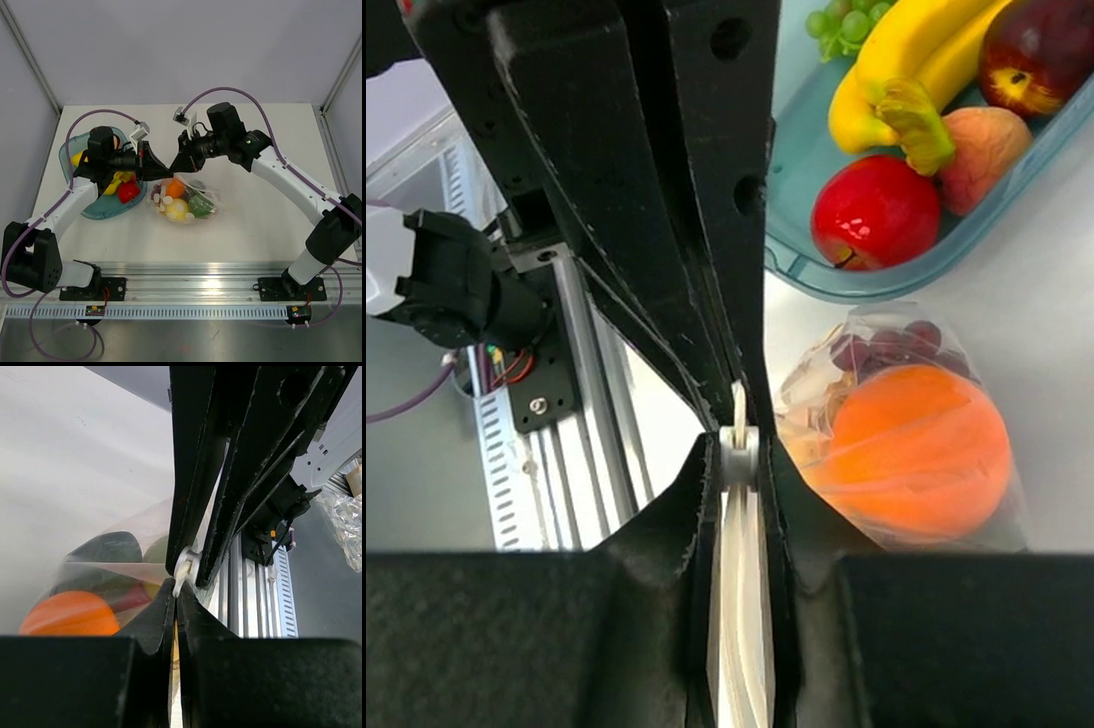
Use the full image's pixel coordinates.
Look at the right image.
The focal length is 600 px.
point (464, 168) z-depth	642 millimetres.
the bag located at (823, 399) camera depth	263 millimetres.
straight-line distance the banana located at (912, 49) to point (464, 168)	484 millimetres.
